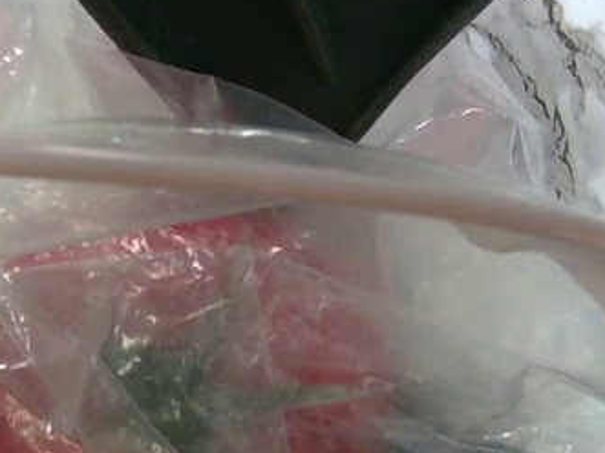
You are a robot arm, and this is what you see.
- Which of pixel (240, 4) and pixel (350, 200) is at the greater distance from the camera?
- Probably pixel (350, 200).
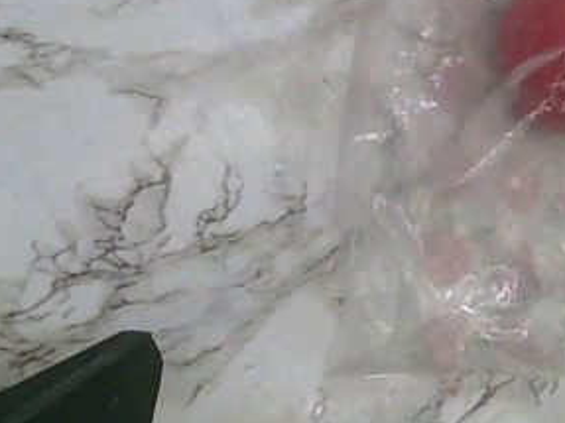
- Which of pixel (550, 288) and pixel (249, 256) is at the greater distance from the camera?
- Probably pixel (550, 288).
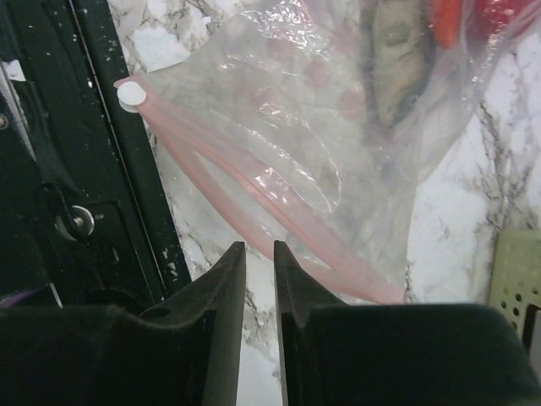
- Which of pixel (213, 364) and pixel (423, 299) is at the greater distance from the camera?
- Probably pixel (423, 299).
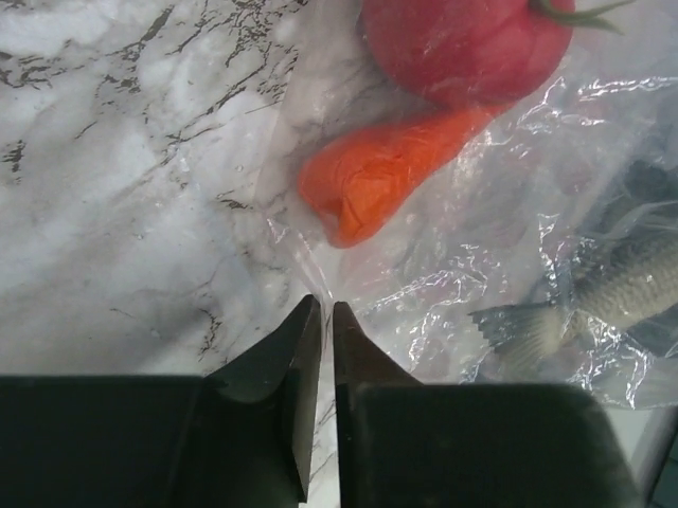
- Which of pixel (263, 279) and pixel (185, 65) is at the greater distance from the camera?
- Probably pixel (263, 279).
